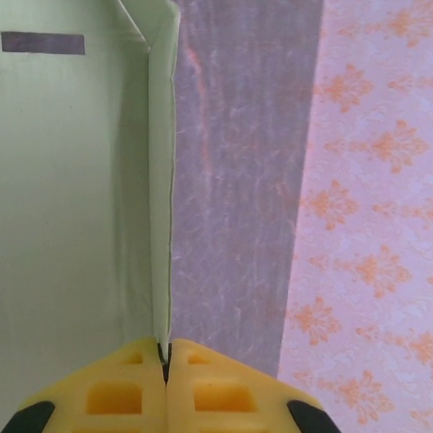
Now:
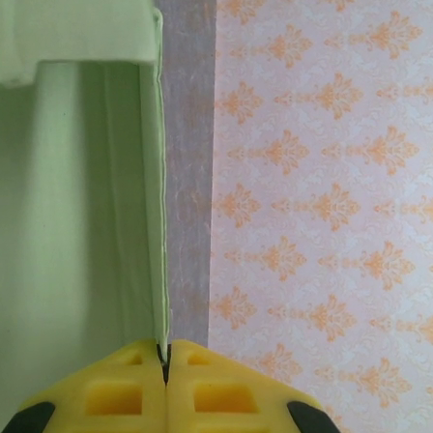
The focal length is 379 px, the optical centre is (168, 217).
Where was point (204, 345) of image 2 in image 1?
[275, 357]
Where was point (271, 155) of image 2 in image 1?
[377, 149]
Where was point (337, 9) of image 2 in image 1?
out of view
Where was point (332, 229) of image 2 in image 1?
out of view
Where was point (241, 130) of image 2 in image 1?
[343, 120]
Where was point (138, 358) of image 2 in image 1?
on the gripper
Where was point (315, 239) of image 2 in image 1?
[426, 252]
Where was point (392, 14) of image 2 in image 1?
out of view
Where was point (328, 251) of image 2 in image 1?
out of view
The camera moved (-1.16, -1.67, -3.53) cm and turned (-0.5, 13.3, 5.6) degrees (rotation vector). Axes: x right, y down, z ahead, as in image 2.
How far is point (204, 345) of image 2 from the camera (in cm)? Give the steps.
Same point in image 1: (275, 357)
Lens distortion: small
Corrected for the turn = (275, 357) rotated by (0.5, -13.3, -5.6) degrees = (197, 341)
Shift in x = 197 - 204 = -7 px, too small to triangulate
Depth by eye ~ 51.6 cm
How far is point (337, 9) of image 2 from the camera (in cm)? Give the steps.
Same point in image 1: out of view, so can't triangulate
Depth by eye ~ 48.7 cm
